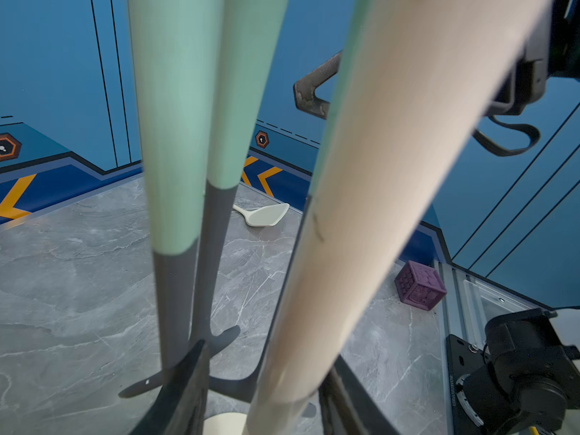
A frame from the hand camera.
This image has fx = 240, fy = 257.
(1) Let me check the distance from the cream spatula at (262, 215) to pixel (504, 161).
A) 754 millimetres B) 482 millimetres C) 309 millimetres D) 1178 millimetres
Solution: B) 482 millimetres
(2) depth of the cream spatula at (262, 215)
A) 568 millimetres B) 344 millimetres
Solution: A) 568 millimetres
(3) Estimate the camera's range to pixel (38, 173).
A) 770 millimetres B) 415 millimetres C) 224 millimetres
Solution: B) 415 millimetres
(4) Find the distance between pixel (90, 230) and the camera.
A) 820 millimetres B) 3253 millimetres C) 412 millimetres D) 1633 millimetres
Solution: C) 412 millimetres
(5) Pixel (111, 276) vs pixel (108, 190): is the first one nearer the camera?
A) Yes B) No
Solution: A) Yes
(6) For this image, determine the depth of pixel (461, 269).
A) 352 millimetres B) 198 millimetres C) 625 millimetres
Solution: C) 625 millimetres
